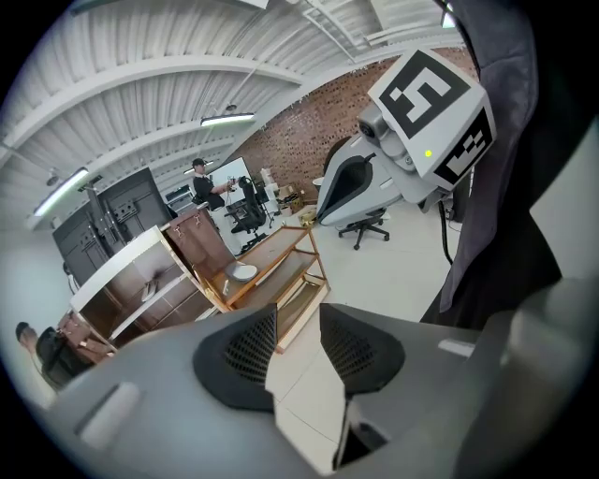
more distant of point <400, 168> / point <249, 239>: Point <249, 239>
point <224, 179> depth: 2.8 m
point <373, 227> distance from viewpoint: 1.6 m
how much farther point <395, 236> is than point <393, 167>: 1.4 m
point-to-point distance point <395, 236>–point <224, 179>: 3.4 m
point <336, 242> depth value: 1.8 m
